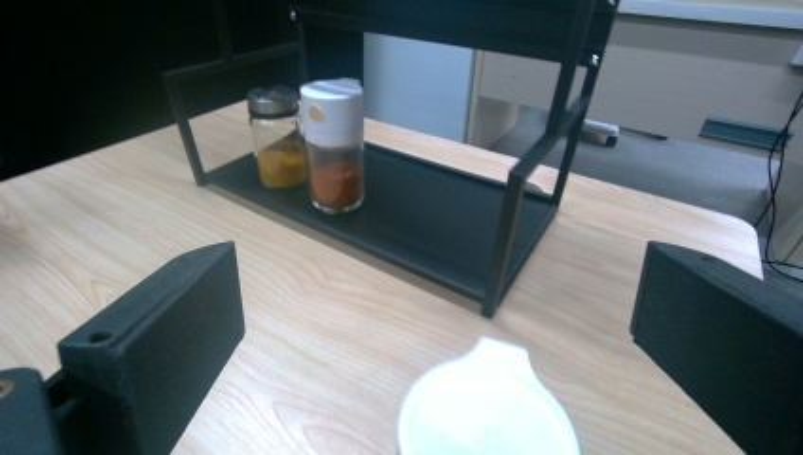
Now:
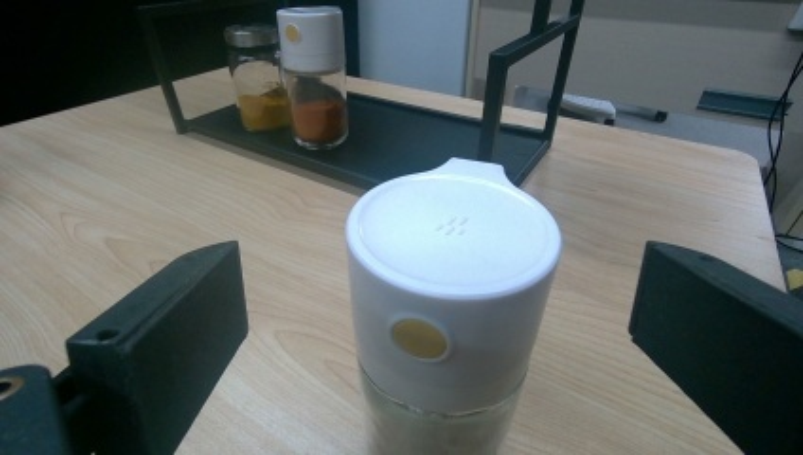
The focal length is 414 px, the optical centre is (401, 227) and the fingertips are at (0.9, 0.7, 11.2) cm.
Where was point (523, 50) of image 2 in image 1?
[537, 158]
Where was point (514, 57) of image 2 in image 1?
[529, 170]
